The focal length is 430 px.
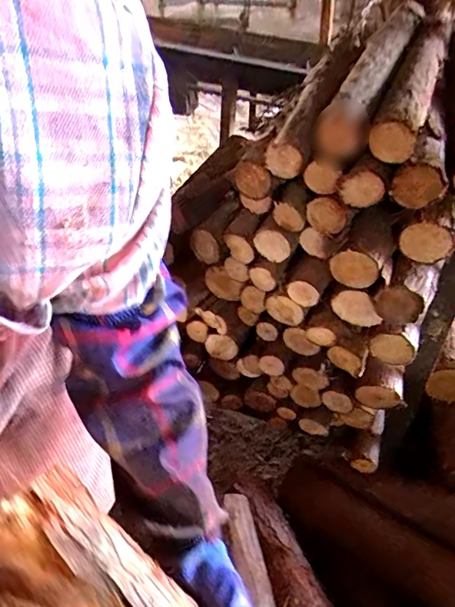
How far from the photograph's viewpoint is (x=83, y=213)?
0.668 feet

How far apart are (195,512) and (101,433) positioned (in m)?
0.106

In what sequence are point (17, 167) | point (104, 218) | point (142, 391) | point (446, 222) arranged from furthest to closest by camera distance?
1. point (446, 222)
2. point (142, 391)
3. point (104, 218)
4. point (17, 167)

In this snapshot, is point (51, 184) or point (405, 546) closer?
point (51, 184)

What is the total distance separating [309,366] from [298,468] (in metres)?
0.462

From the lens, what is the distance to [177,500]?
0.364 m

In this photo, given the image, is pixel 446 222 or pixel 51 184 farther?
pixel 446 222

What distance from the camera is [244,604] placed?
0.337m

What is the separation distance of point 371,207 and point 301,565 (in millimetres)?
712

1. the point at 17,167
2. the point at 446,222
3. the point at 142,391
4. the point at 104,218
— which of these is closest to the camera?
the point at 17,167

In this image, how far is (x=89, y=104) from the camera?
19.0 cm

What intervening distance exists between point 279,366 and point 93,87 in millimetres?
793

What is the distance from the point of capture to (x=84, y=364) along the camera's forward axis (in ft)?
1.204

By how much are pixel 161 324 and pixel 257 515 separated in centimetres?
74.6

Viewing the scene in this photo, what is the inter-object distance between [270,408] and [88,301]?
85.4cm

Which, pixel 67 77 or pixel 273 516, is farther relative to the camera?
pixel 273 516

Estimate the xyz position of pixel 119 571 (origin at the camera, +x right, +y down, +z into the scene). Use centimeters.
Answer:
(-7.8, 19.3, 30.6)

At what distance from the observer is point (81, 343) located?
1.148 feet

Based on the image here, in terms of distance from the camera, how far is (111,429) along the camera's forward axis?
37.4 centimetres

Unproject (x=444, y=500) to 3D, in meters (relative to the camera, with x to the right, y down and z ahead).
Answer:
(0.466, 0.424, 0.921)

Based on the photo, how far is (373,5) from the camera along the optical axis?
1.050 meters

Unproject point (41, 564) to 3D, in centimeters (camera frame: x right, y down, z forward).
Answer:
(-12.9, 18.2, 29.4)

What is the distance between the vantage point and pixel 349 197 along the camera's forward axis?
0.685m
